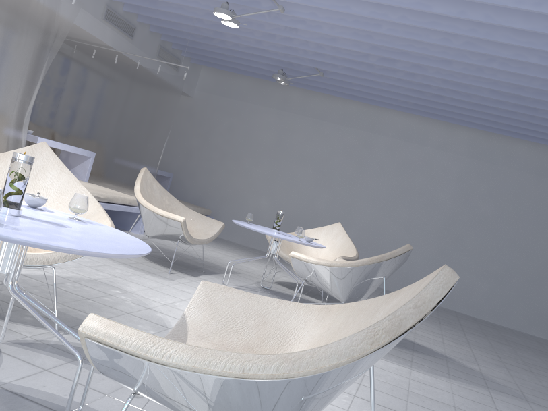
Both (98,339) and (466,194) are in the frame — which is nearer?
(98,339)

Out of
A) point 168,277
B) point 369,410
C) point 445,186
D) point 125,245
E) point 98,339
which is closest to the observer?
point 98,339

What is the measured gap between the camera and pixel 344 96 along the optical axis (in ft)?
27.8

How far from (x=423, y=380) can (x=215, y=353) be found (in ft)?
9.01

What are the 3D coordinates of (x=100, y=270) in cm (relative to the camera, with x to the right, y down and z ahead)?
(-120, 45, 411)

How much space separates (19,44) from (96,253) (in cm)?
385

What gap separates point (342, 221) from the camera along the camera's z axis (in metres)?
8.81

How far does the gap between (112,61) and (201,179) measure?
9.25 feet

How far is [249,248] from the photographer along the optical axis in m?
8.86

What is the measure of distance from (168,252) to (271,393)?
16.0 feet

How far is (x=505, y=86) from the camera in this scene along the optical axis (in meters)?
5.94

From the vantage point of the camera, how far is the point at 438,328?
20.0 feet

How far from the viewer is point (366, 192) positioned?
8.75 m

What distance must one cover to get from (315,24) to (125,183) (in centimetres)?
281

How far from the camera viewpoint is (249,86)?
30.5 ft

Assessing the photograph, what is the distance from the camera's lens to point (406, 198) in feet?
28.2

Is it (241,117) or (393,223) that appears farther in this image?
(241,117)

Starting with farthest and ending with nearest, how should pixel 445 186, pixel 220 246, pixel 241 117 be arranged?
pixel 241 117
pixel 445 186
pixel 220 246

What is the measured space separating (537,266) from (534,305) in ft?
1.74

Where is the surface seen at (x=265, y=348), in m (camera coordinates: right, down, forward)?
(-0.03, 0.44, 1.84)

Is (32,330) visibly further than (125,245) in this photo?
Yes

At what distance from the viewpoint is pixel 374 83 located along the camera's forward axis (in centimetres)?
732

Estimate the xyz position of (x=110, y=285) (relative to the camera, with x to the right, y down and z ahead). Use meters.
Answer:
(-1.02, 0.50, 3.72)
